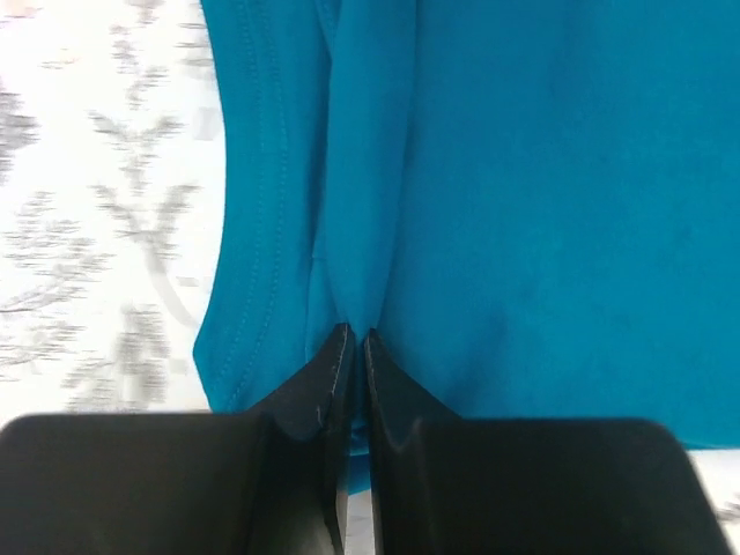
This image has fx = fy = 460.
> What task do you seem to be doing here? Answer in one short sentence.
I seem to be folding or straightening out a garment.
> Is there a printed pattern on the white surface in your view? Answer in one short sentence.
Yes, the white surface has a grey plant-like print on it.
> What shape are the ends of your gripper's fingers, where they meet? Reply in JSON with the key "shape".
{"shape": "narrow and tapered"}
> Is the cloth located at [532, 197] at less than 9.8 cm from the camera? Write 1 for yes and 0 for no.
0
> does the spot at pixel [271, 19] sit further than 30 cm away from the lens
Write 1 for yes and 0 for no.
0
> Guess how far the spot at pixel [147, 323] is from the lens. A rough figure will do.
approx. 16 cm
